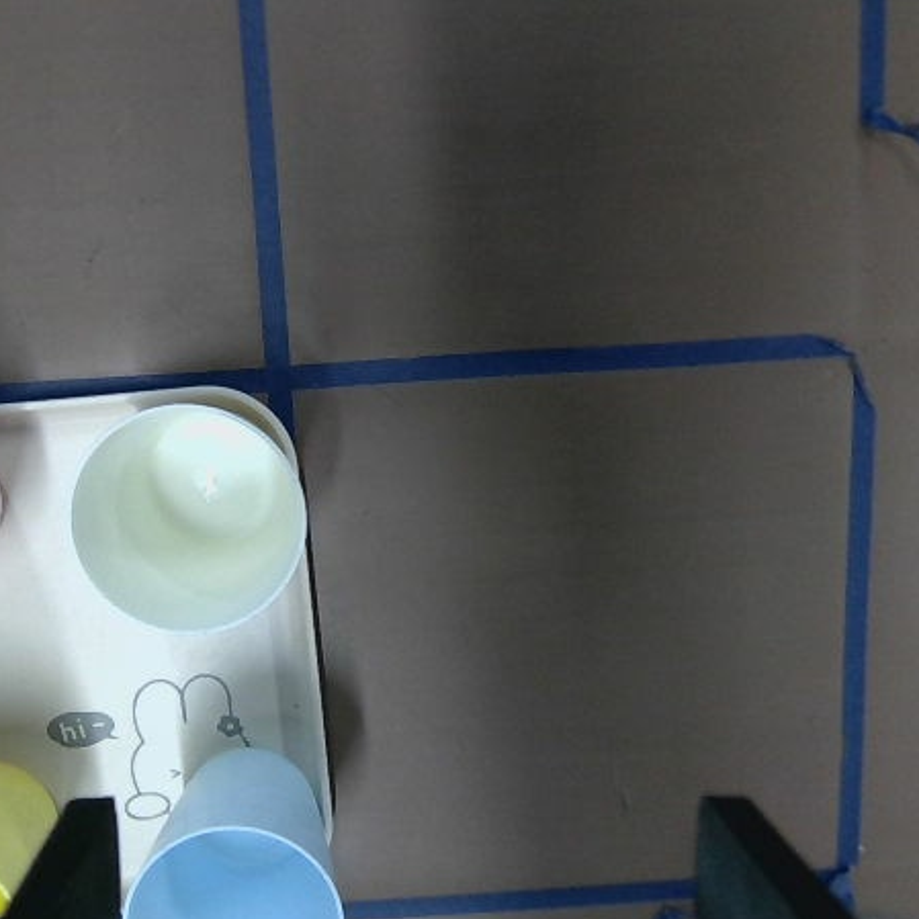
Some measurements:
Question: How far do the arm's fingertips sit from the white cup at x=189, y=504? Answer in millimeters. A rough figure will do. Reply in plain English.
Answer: Approximately 216 millimeters.

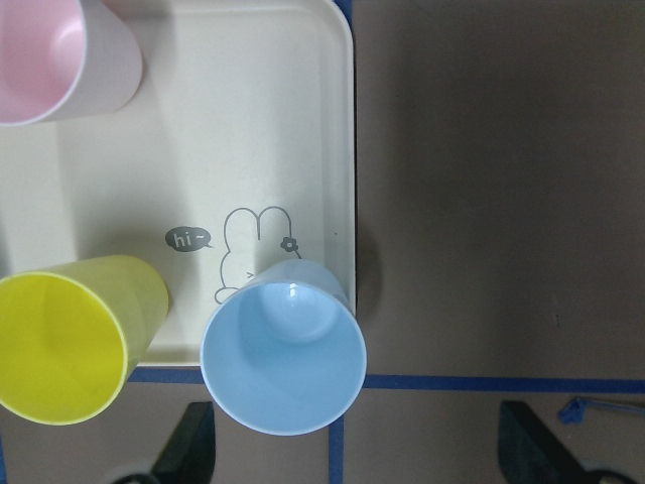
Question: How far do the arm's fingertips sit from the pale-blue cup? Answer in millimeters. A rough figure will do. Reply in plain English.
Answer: Approximately 128 millimeters.

